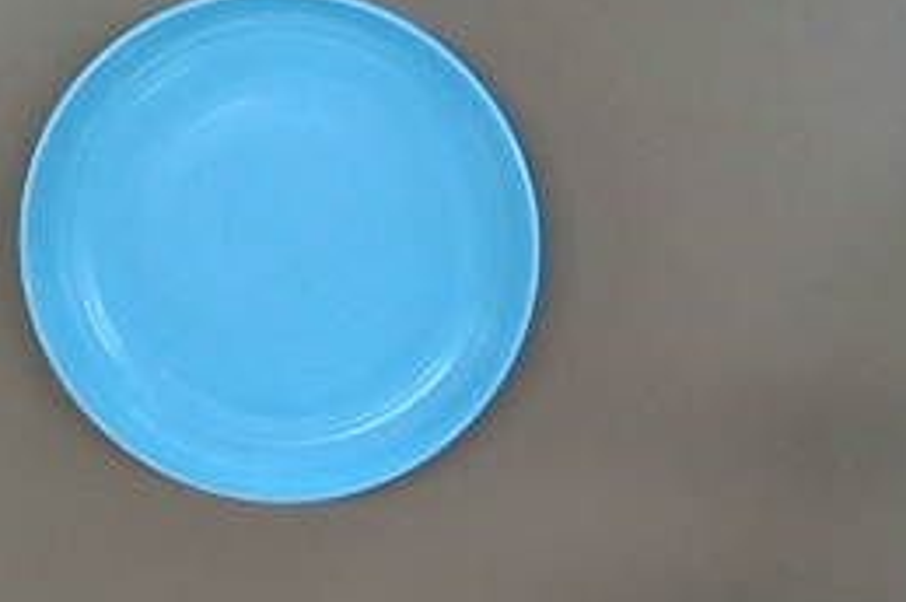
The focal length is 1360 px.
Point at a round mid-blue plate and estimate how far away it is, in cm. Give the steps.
Pixel: (281, 215)
Endpoints: (22, 245), (536, 245)
Apparent size = 536 − 22 = 514 px
Physical size ≈ 20.0 cm
Distance = focal length × physical size ÷ apparent size = 1360 × 20.0 ÷ 514 = 52.9 cm
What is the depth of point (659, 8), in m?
0.522
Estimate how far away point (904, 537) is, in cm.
56.8
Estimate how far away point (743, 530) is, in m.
0.567
